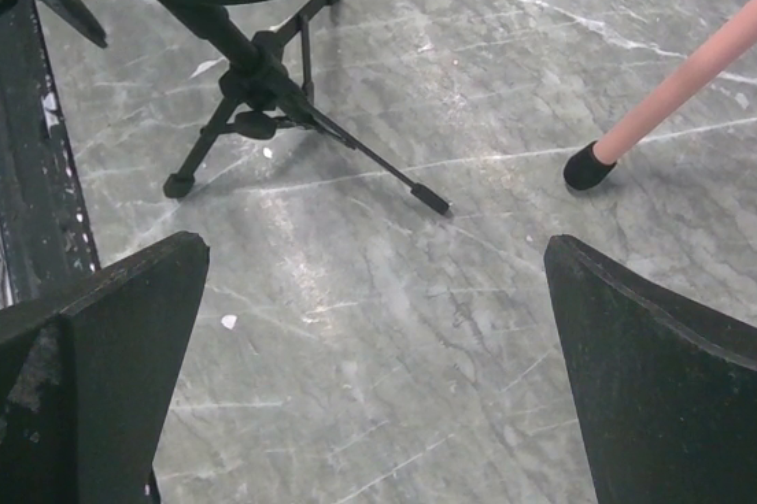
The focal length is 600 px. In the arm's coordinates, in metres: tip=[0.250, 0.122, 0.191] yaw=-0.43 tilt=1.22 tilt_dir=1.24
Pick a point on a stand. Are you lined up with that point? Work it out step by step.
Stand: pixel (243, 54)
Going straight down, the gripper lands at: (471, 319)
Error right in the image ≈ -0.089 m
Error up in the image ≈ 0.114 m
Image right, in the arm's axes = (cos(yaw), sin(yaw)) = (cos(-0.43), sin(-0.43)) = (0.909, -0.417)
Image up, in the arm's axes = (-sin(yaw), cos(yaw)) = (0.417, 0.909)
Move = error right × image right + error up × image up = -0.089 × (0.909, -0.417) + 0.114 × (0.417, 0.909) = (-0.033, 0.141) m
Target = tip + move = (0.250, 0.122) + (-0.033, 0.141) = (0.217, 0.263) m
Length of the move = √((-0.033)² + 0.141²) = 0.145 m
Lined up (within 0.02 m)? 0.145 ≥ 0.02, so no
